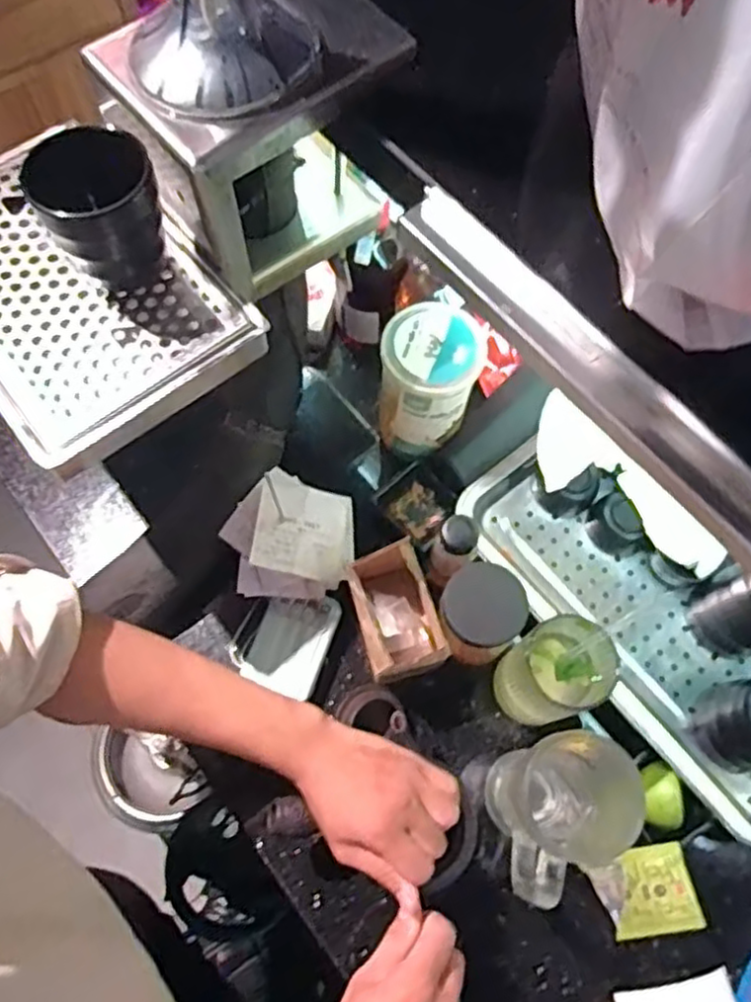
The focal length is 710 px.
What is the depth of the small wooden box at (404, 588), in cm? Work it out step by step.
Edge pixels: (374, 552), (415, 675)
True size ≈ 11.4 cm
Size in pixels = √((415 − 374)² + (675 − 552)²) = 130 px
Distance = focal length × true size ÷ size in pixels = 710 × 11.4 ÷ 130 = 62.3 cm
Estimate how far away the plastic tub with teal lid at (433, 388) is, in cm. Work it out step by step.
Edge pixels: (426, 301), (426, 454)
True size ≈ 14.4 cm
Size in pixels = 454 − 301 = 153 px
Distance = focal length × true size ÷ size in pixels = 710 × 14.4 ÷ 153 = 66.8 cm
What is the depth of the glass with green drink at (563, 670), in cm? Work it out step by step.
Edge pixels: (494, 670), (619, 670)
True size ≈ 10.2 cm
Size in pixels = 619 − 494 = 125 px
Distance = focal length × true size ÷ size in pixels = 710 × 10.2 ÷ 125 = 57.9 cm
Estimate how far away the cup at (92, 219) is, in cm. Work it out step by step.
Edge pixels: (114, 129), (114, 291)
True size ≈ 10.4 cm
Size in pixels = 291 − 129 = 162 px
Distance = focal length × true size ÷ size in pixels = 710 × 10.4 ÷ 162 = 45.6 cm
